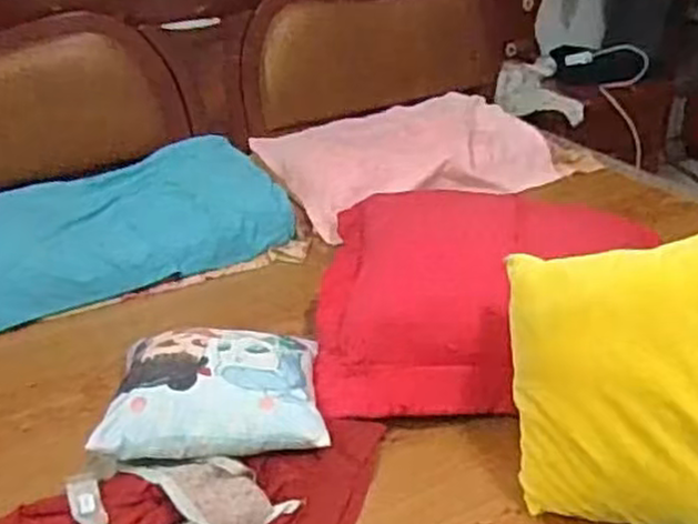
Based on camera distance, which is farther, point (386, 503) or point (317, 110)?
point (317, 110)

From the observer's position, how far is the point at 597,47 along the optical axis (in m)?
2.49

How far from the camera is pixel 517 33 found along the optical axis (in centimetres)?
233.9

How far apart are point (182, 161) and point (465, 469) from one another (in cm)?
99.0

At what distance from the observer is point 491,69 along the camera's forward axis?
7.359ft

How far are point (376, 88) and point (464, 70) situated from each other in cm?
26.1

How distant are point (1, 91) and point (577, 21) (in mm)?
1667

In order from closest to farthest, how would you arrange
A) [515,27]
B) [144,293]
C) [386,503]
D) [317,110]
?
[386,503] → [144,293] → [317,110] → [515,27]

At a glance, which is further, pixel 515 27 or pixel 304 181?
pixel 515 27

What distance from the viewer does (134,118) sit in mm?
1851

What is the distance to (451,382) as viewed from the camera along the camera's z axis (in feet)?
3.75

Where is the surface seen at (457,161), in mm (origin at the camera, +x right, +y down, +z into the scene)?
(241, -223, 1812)

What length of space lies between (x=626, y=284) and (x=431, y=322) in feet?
1.08

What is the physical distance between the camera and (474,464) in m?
1.07

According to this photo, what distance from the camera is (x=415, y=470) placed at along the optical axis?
106.6 centimetres

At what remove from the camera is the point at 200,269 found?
60.30 inches

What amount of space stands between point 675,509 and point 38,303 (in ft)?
3.48

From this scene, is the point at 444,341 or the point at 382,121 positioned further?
the point at 382,121

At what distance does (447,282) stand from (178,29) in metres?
0.96

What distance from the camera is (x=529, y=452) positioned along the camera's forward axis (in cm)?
100.6

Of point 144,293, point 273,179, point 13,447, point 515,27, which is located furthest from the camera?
point 515,27

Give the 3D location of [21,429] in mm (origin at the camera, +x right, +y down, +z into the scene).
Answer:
(-471, 240, 1142)

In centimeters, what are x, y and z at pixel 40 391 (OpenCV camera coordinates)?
(-49.8, 20.9, 128.5)
